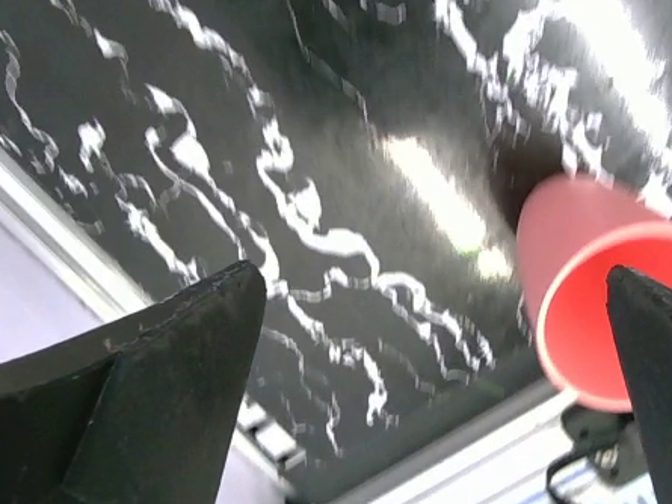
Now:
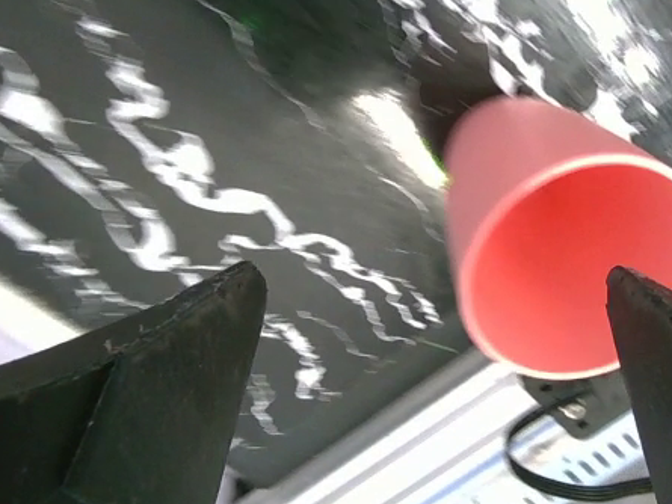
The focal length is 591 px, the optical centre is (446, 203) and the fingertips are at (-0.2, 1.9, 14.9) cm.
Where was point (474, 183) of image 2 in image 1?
[544, 243]
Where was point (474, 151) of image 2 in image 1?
[544, 217]
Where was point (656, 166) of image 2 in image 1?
out of view
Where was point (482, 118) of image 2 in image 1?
[551, 190]
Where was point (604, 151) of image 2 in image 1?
[654, 222]
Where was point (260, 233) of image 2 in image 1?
[358, 270]
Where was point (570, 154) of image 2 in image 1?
[626, 223]
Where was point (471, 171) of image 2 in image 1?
[542, 232]
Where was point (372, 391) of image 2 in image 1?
[426, 423]
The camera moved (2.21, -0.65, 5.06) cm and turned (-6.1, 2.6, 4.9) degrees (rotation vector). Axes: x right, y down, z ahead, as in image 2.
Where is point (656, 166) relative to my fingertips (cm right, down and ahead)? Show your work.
Same point in image 1: out of view, so can't triangulate
Depth ~ 16.1 cm
Right of the camera = (x - centre x) * depth / focal length = (656 - 446) * 16.1 / 591 = 5.7 cm
Down from the camera = (y - centre y) * depth / focal length = (166 - 203) * 16.1 / 591 = -1.0 cm
Offset = (right, down, depth) - fingertips = (5.7, -1.0, 16.1) - (-0.2, 1.9, 14.9) = (5.9, -2.9, 1.2) cm
Between the fingers? no
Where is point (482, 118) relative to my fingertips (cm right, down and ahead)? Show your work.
Same point in image 1: (551, 190)
Lens distortion: small
With the camera's turn undone = (551, 190) rotated by (6.1, -2.6, -4.9) degrees = (520, 119)
Parallax in x = 520 - 482 = 38 px
Pixels from centre = 520 - 446 = 74 px
Depth = (focal length * move right - pixels from centre * move ahead) / parallax = (591 * 2.21 - 74 * 5.06) / 38 = (1306.11 - 374.44) / 38 = 931.67 / 38 = 24.5 cm
Right of the camera = (x - centre x) * depth / focal length = (482 - 446) * 24.5 / 591 = 1.5 cm
Down from the camera = (y - centre y) * depth / focal length = (118 - 203) * 24.5 / 591 = -3.5 cm
Offset = (right, down, depth) - fingertips = (1.5, -3.5, 24.5) - (-0.2, 1.9, 14.9) = (1.7, -5.4, 9.6) cm
Between the fingers? no
